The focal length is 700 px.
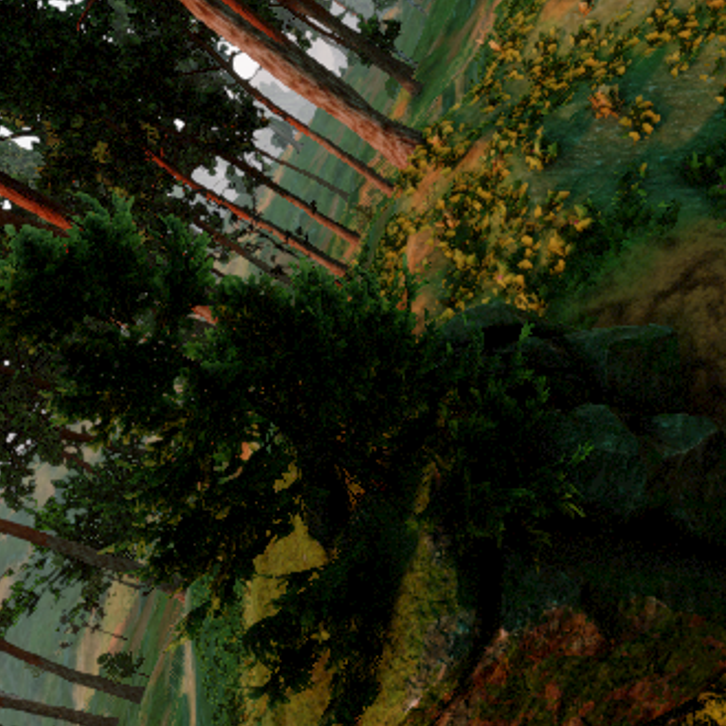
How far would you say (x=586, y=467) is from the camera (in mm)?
5953

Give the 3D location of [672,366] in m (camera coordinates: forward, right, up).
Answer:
(7.46, 3.42, -0.03)

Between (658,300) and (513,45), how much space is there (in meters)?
10.4

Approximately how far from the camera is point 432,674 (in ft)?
16.4

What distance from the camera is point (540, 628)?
514 cm

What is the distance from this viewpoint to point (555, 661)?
5.29m

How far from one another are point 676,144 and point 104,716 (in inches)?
3055

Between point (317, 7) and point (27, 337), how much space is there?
4415 cm

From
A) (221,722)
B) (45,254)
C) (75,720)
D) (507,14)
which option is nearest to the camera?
(45,254)

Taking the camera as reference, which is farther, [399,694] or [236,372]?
[399,694]

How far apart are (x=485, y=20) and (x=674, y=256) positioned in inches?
1433

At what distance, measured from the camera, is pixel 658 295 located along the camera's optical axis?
9404 mm

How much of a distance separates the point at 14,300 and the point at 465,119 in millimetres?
13872

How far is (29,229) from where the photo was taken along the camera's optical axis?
176 inches

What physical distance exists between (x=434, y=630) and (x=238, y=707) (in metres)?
30.0

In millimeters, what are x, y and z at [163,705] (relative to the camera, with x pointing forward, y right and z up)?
(49613, -11335, -19931)

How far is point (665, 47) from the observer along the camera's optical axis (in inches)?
506

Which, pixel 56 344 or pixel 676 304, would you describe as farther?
pixel 676 304

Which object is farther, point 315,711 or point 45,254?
point 315,711

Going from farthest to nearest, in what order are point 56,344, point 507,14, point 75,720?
point 75,720 → point 507,14 → point 56,344

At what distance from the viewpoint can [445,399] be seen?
520 cm

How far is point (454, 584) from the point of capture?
5.11 m

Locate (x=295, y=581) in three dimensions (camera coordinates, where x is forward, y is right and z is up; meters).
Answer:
(5.82, -0.44, -1.57)
